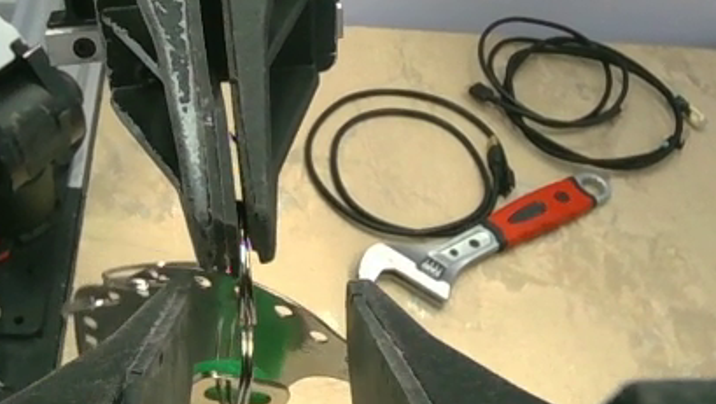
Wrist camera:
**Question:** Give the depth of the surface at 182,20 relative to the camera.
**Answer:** 139 mm.

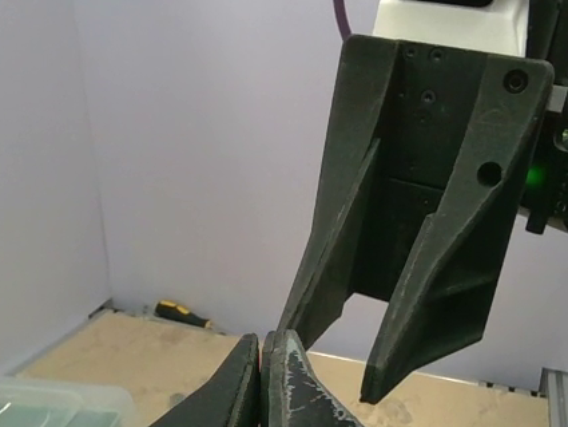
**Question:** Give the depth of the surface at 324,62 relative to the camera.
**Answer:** 786 mm.

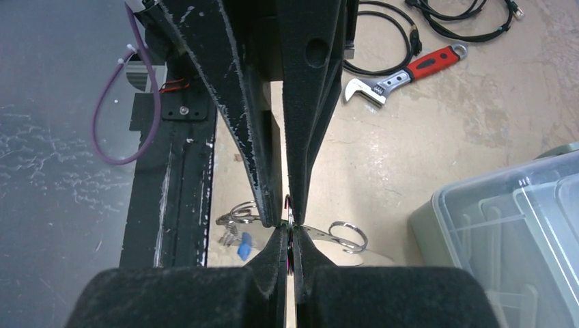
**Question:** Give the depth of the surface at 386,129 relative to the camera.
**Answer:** 483 mm.

